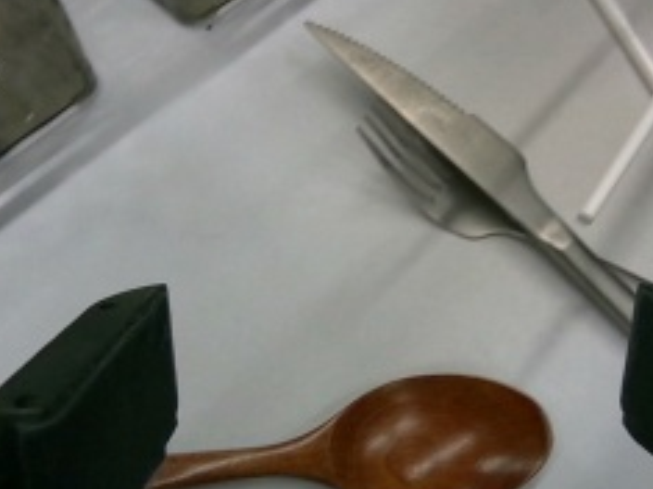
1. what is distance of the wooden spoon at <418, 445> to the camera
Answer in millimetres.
177
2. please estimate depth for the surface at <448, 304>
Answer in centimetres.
20.7
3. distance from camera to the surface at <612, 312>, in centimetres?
20.2
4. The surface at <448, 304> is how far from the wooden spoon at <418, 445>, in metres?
0.052
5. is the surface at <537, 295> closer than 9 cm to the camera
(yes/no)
No
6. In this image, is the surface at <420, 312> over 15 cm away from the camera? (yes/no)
Yes
